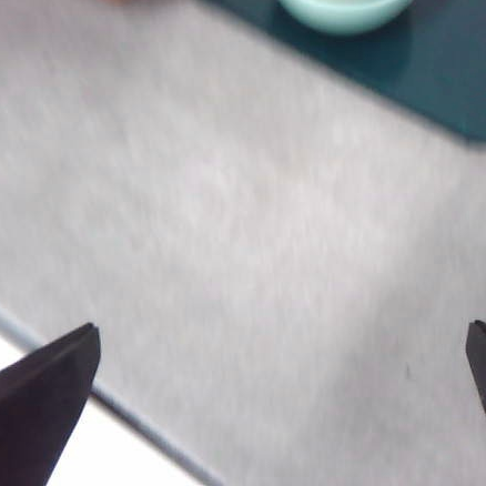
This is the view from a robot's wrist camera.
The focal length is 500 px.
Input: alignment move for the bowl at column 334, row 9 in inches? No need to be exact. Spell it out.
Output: Right: one inch; up: three inches
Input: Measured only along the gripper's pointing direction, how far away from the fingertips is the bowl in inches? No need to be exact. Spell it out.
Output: Nine inches
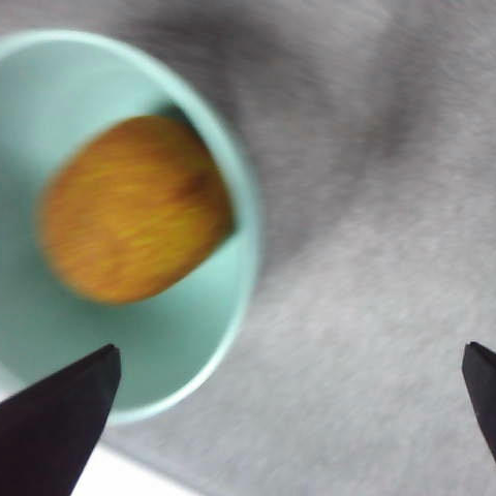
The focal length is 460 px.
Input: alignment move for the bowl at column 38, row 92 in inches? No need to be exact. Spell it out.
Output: Left: three inches; up: three inches
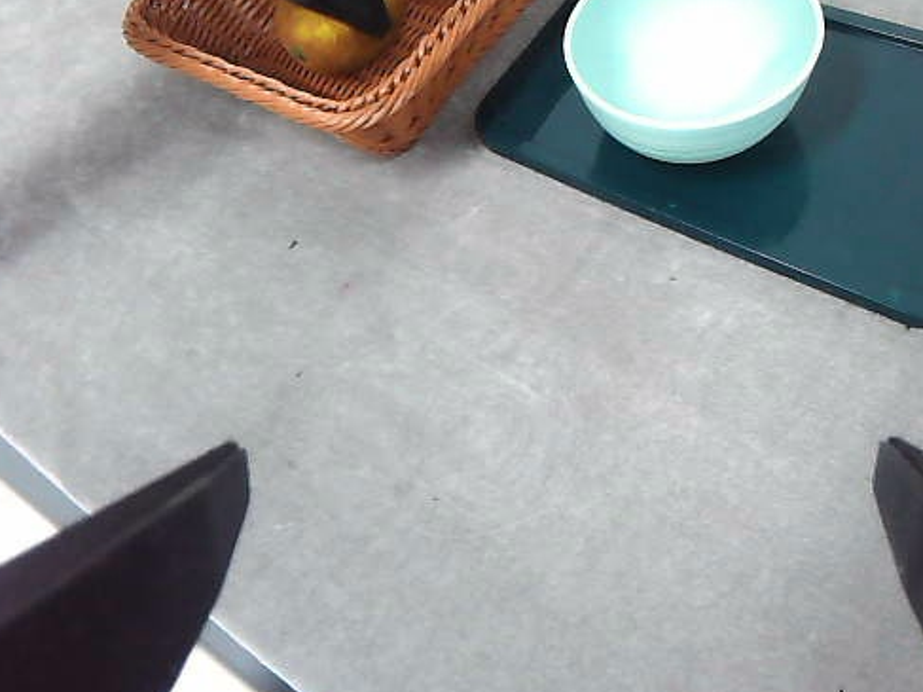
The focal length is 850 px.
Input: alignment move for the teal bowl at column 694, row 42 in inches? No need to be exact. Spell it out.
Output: Right: three inches; up: one inch
